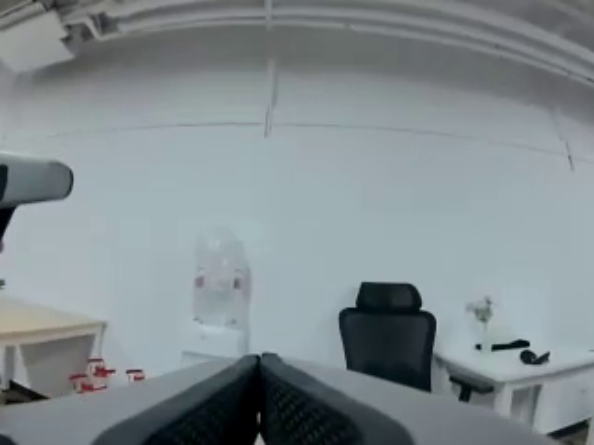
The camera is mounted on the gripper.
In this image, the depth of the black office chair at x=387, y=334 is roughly 129.5 centimeters.
